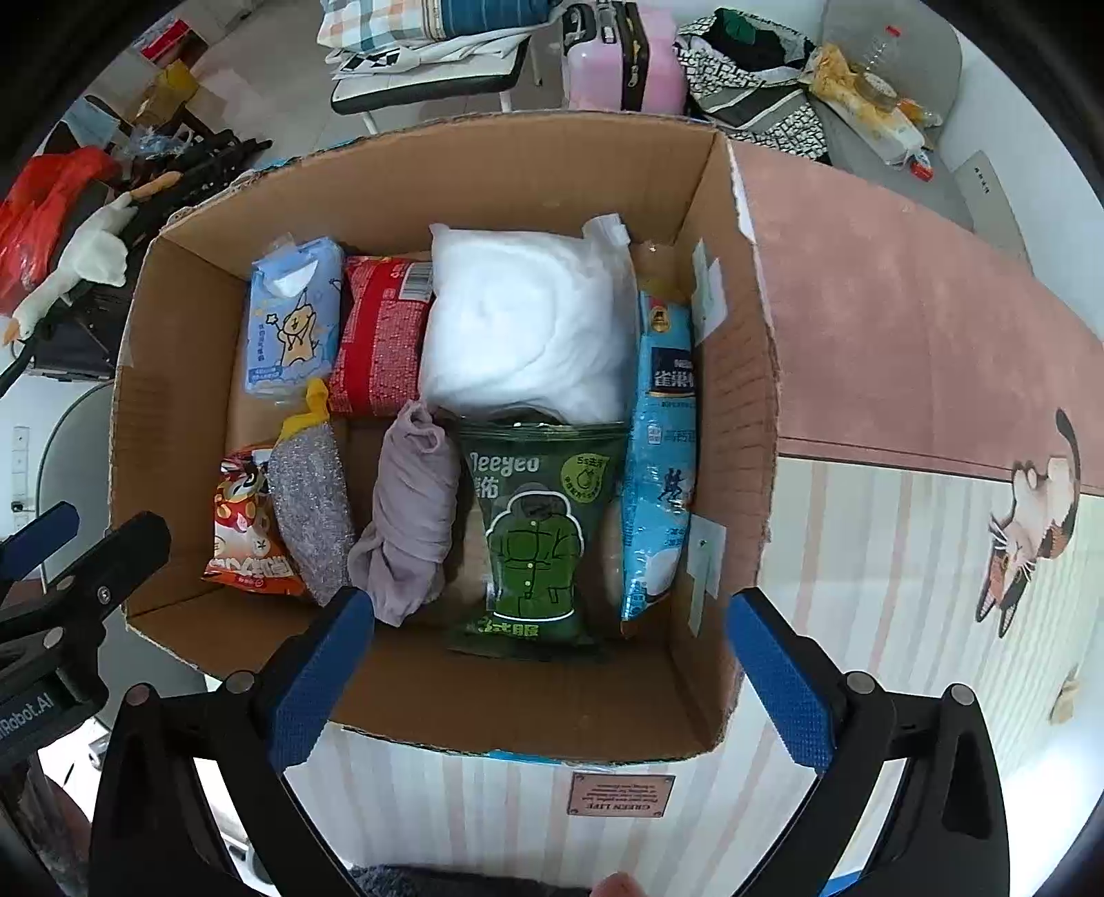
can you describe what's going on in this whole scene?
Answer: an open cardboard box packed with snack bags, a tissue pack, a rolled-up cloth and a puffy white bundle sits on a table, with black and blue gripper fingers reaching in from the bottom. around it is a fairly cluttered room with a suitcase, a stool piled with folded fabric and a chair with stuff on it.
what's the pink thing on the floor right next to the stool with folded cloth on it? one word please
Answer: suitcase
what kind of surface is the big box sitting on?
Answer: a table with a striped, cat-print cover
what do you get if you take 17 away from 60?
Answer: it's 43
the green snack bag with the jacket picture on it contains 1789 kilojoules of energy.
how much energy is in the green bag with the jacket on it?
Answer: the green bag contains 1789 kilojoules of energy.
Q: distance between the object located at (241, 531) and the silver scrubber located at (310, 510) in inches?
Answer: 2.1 inches
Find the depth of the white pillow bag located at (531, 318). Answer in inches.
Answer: 6.8 inches
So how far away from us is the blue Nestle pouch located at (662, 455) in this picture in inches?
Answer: 7.4 inches
